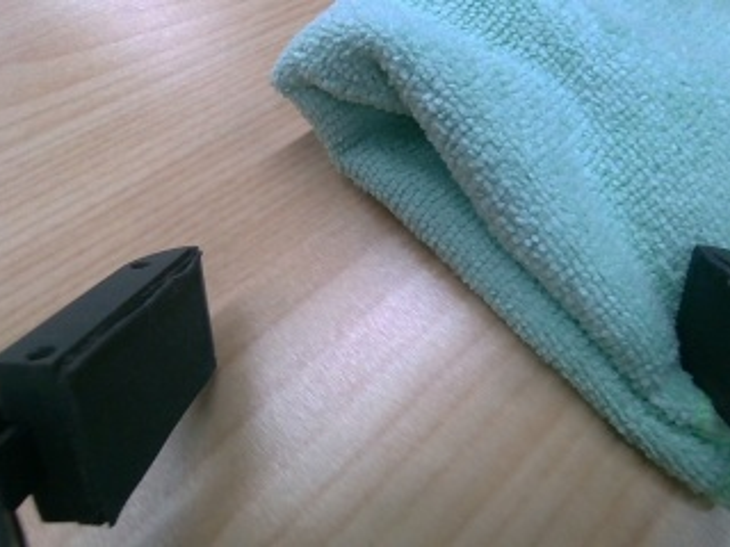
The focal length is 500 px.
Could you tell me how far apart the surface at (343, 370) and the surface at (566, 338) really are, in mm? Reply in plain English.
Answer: The straight-line distance between the surface at (343, 370) and the surface at (566, 338) is 43mm.
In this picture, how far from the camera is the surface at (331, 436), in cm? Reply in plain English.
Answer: The camera is separated from the surface at (331, 436) by 9.4cm.
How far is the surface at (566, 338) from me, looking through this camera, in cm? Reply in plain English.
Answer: The estimated depth of the surface at (566, 338) from the camera is 8.6cm.
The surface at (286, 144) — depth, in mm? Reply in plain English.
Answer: The surface at (286, 144) appears at a camera distance of 123mm.
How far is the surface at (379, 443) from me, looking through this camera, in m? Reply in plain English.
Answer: The surface at (379, 443) lies at roughly 0.093m from the camera.
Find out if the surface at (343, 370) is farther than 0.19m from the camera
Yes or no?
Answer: no
